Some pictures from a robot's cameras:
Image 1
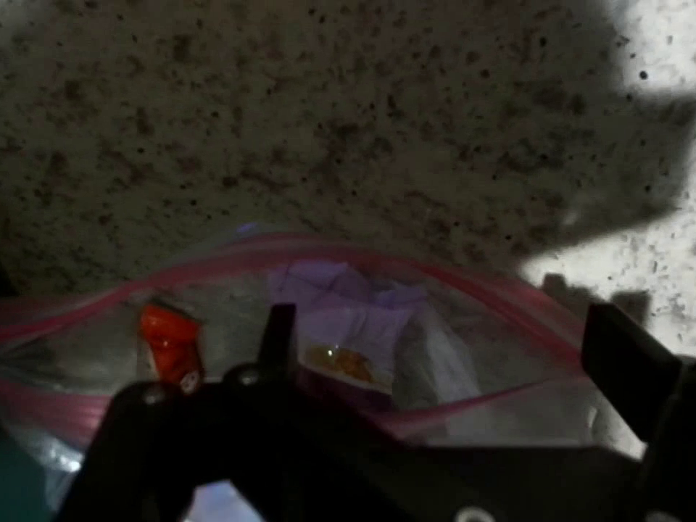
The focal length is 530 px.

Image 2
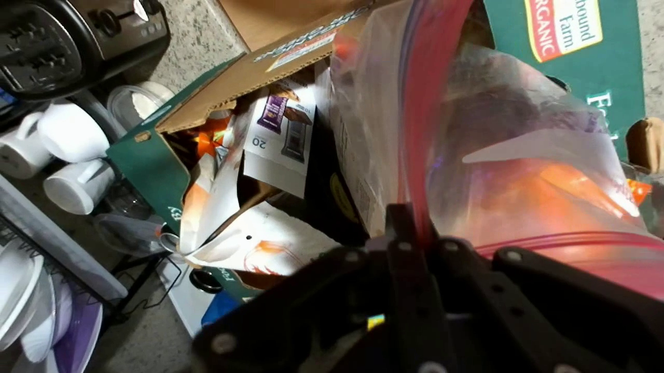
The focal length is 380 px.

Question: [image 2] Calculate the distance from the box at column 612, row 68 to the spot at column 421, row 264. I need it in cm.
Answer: Around 33.1cm

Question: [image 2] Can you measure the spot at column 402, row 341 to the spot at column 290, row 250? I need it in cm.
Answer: Around 44.6cm

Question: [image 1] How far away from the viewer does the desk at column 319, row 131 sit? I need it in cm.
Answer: Around 18.4cm

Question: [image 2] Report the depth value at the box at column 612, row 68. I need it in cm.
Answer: Around 32.9cm

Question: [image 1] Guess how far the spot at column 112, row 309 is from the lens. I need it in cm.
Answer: Around 22.9cm

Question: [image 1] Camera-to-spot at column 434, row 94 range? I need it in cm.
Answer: Around 17.4cm

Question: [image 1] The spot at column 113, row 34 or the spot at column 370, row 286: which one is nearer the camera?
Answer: The spot at column 113, row 34

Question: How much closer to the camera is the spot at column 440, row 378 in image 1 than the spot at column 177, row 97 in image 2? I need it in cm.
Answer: 39.9cm

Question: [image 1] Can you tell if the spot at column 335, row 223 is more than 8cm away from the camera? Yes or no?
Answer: Yes

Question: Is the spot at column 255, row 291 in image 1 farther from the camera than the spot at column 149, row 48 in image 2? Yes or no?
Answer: No

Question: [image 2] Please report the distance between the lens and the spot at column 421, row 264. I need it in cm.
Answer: Around 11.1cm

